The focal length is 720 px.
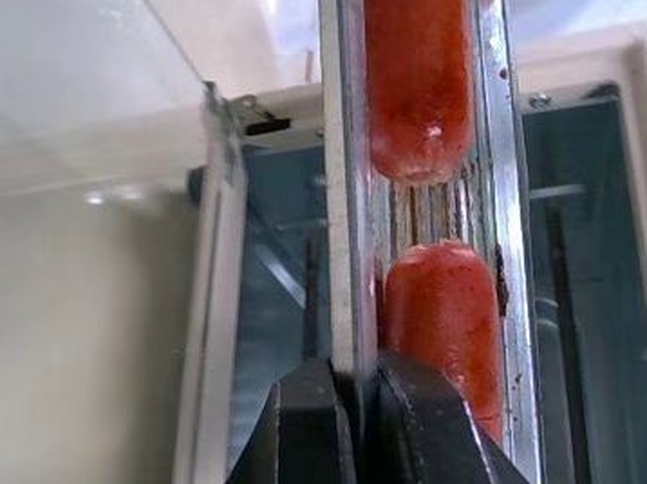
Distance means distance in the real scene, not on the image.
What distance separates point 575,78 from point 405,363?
0.196m

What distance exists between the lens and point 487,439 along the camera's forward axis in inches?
2.77

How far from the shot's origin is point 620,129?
9.51 inches

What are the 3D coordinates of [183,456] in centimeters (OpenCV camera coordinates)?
(-4.5, 6.8, 22.1)

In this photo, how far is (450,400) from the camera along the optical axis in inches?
3.01

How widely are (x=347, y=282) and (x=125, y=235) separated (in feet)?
0.723

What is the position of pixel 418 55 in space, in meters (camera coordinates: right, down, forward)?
(0.013, -0.026, 0.103)

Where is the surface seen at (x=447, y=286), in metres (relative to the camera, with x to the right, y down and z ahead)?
(0.018, 0.007, 0.104)

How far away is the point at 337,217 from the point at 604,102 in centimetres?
18.1

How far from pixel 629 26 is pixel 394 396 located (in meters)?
0.218

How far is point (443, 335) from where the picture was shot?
4.01 inches

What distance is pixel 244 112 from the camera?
275mm

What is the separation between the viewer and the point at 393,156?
0.342 ft

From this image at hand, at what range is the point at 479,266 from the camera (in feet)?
0.357

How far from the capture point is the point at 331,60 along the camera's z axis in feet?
0.334

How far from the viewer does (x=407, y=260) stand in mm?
110
